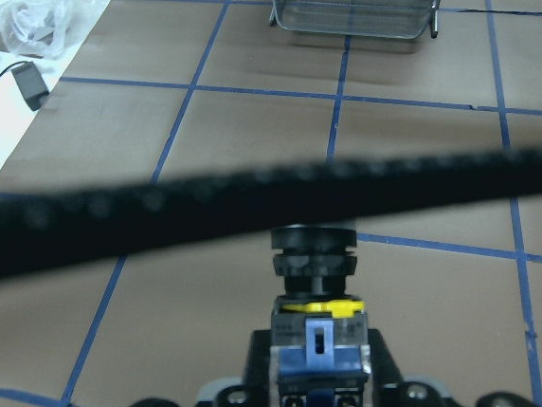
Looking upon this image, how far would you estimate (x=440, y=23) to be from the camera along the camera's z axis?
751 millimetres

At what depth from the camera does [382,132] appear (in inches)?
24.82

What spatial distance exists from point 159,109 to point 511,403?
0.66 meters

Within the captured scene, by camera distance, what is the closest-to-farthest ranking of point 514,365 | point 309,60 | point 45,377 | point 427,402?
point 427,402 < point 514,365 < point 45,377 < point 309,60

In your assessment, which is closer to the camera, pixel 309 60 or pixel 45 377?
pixel 45 377

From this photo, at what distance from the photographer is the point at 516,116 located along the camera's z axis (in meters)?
0.63

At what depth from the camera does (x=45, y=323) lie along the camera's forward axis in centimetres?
51.8

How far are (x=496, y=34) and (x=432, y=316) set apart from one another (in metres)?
0.51

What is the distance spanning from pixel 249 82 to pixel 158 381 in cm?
46.2

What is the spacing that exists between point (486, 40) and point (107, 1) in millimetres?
722

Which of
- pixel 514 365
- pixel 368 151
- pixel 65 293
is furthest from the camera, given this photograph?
pixel 368 151

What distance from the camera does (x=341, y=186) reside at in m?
0.14

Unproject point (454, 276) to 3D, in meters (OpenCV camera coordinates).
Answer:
(0.212, 0.085, 0.506)

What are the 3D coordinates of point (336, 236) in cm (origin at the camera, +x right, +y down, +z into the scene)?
(2.0, 1.0, 13.4)

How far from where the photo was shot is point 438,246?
528 millimetres

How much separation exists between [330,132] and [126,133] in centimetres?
30.8

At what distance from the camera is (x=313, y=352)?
0.12 meters

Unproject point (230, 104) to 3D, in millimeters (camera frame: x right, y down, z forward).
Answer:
(-63, -154, 687)

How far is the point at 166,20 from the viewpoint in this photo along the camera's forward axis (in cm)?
82.1

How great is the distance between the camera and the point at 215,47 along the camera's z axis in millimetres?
766

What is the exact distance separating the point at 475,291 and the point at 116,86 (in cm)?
61.6

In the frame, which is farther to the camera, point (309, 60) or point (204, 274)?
point (309, 60)
